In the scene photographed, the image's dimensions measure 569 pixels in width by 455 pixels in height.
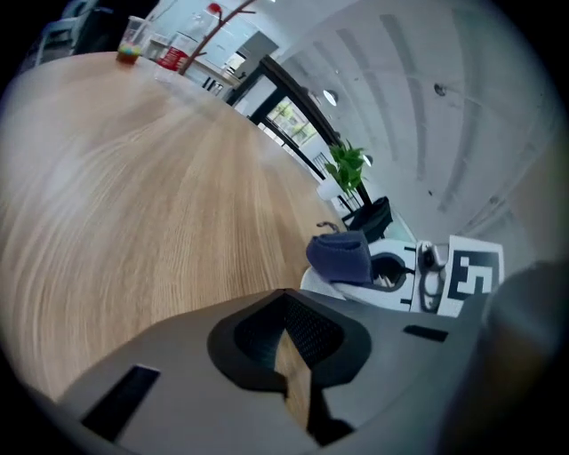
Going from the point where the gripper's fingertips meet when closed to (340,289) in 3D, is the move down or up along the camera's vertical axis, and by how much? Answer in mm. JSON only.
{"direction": "down", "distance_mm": 27}

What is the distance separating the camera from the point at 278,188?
0.287 metres

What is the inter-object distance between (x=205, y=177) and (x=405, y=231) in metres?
6.112

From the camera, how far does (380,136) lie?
3.880 m

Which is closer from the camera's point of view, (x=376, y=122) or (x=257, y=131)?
(x=257, y=131)

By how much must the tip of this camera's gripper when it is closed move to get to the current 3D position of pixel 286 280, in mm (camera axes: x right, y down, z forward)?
(-3, 16, 49)

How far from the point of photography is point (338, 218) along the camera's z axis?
0.647 metres

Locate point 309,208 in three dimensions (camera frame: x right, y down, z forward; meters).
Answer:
(0.078, -0.047, 0.381)

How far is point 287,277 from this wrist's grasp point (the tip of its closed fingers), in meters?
0.054

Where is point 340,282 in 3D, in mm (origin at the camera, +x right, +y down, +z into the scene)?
(73, 73, 155)

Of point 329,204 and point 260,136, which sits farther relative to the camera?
point 329,204

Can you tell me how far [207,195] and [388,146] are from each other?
6258mm

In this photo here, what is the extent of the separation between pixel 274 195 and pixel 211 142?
14.6cm

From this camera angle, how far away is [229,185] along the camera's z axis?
171 millimetres

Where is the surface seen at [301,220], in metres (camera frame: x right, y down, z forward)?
(0.041, -0.008, 0.287)

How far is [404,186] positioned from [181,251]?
6.137 metres

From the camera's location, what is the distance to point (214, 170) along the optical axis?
16.3 cm

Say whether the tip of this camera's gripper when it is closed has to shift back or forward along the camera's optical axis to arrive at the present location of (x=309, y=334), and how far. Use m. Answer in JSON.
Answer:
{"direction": "back", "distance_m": 0.038}

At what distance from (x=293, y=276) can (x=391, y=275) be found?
0.132 meters

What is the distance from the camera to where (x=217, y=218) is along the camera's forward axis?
0.131 metres

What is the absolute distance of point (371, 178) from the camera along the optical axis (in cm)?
496.5

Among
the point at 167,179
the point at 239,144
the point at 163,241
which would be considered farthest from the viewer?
the point at 239,144

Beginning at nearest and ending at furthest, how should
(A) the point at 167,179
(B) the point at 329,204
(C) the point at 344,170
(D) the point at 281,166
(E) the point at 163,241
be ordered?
1. (E) the point at 163,241
2. (A) the point at 167,179
3. (D) the point at 281,166
4. (C) the point at 344,170
5. (B) the point at 329,204

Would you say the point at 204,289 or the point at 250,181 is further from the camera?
the point at 250,181

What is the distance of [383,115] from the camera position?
2.951 meters

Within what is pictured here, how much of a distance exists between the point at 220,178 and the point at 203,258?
0.368 feet

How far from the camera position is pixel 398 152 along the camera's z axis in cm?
357.4
